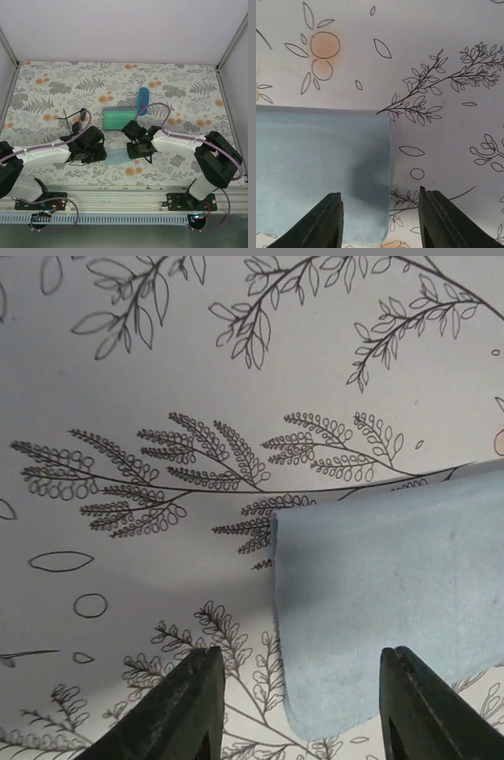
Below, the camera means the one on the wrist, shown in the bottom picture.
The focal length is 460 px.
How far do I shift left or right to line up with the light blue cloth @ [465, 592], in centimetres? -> Right: 5.0 centimeters
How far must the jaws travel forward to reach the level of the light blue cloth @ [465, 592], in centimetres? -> 4.4 centimeters
